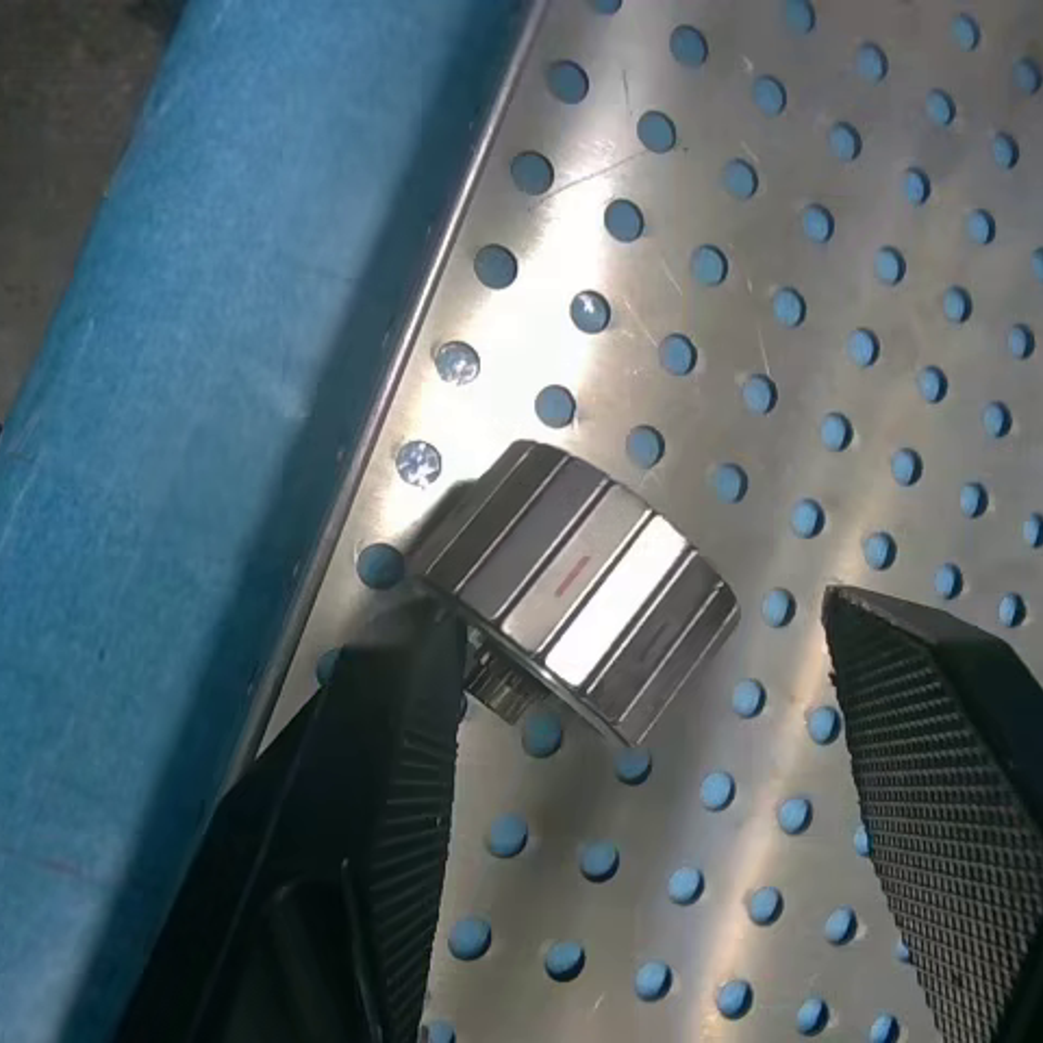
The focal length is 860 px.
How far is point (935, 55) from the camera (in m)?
0.164
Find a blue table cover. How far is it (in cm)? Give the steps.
Position in the image: (148, 435)
Edge pixels: (0, 439), (302, 568)
Size in pixels = √((302 - 0)² + (568 - 439)²) = 328 px
Real size ≈ 4.1 cm
Distance from the camera = focal length · real size / size in pixels = 860 · 4.1 / 328 = 10.7 cm
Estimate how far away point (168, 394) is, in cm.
11.2
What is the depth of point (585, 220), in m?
0.139
